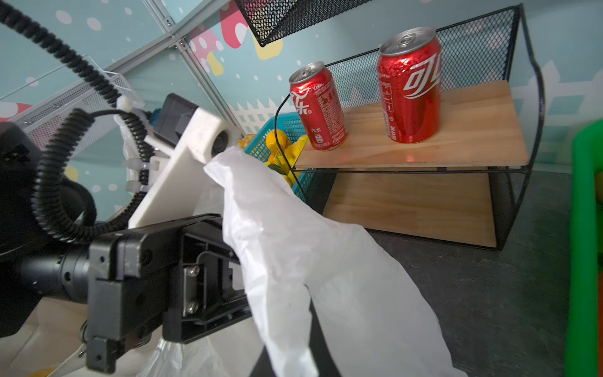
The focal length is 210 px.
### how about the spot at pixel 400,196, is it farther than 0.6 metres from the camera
nope

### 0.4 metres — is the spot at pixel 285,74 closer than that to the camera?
nope

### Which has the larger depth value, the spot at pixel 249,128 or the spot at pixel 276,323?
spot at pixel 249,128

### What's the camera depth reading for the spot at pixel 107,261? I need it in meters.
0.109

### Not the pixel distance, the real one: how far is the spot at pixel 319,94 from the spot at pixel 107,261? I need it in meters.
0.264

